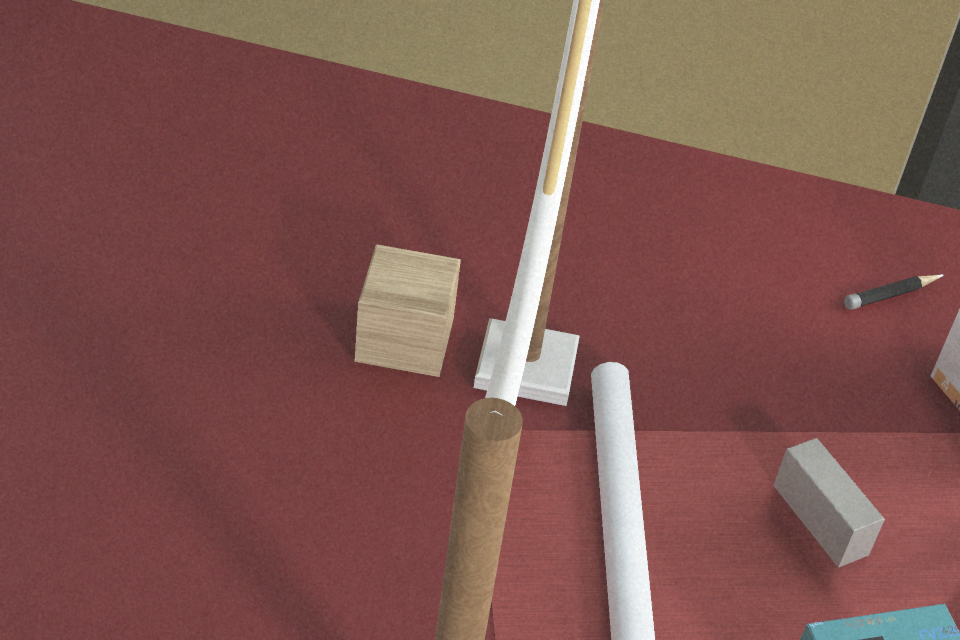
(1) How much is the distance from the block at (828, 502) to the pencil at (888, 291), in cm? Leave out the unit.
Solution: 23.7
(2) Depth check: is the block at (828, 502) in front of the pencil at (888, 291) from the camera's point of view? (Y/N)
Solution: Y.
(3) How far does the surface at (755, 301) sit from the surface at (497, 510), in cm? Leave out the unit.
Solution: 50.9
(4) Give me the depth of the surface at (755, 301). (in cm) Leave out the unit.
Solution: 112.8
